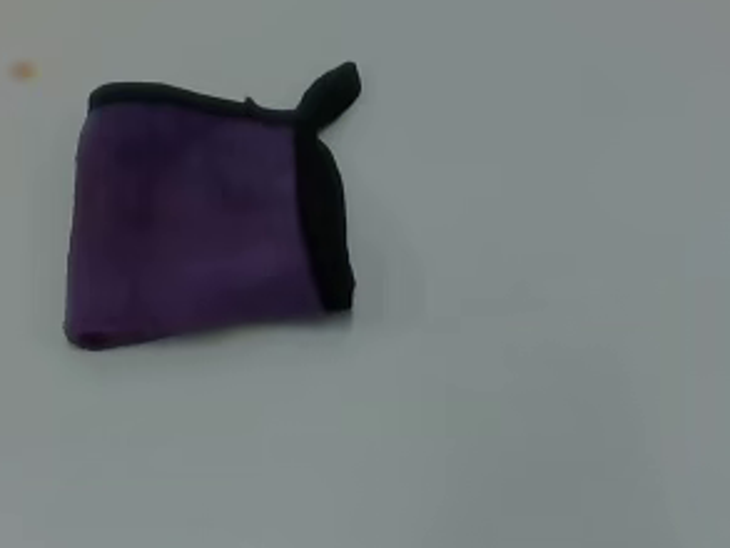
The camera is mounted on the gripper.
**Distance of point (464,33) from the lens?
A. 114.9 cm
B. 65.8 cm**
B

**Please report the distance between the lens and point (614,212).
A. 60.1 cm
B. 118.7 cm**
A

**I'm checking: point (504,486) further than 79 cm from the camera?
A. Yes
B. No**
B

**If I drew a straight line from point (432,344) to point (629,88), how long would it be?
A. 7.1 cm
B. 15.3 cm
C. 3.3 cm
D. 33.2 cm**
B

